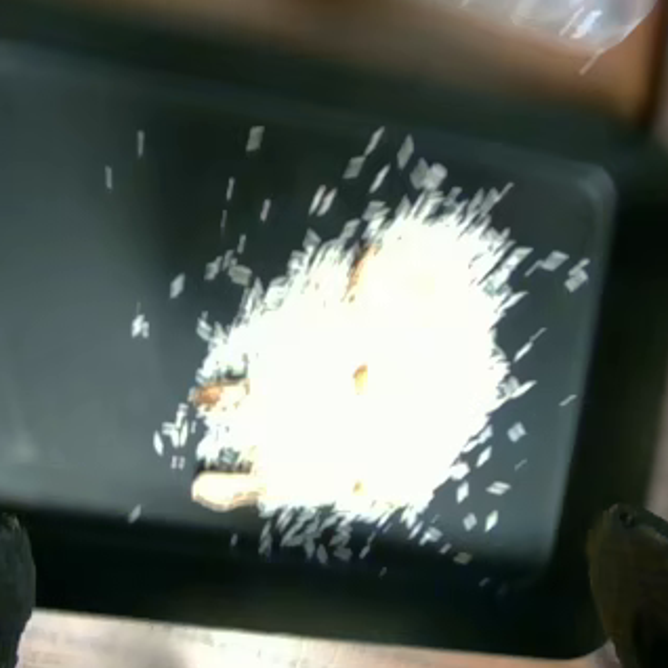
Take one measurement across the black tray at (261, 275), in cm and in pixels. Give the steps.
Real size ≈ 20.3 cm
Edges: (202, 621), (299, 56)
Size in the image = √((299 − 202)² + (621 − 56)²) = 573 px
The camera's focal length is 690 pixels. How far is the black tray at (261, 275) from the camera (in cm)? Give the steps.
Distance from the camera = focal length × real size / size in the image = 690 × 20.3 / 573 = 24.4 cm
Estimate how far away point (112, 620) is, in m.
0.247
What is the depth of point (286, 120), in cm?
25.1
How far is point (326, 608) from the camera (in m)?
0.252
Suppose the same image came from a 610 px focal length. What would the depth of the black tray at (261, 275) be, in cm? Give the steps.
Distance from the camera = focal length × real size / size in the image = 610 × 20.3 / 573 = 21.6 cm
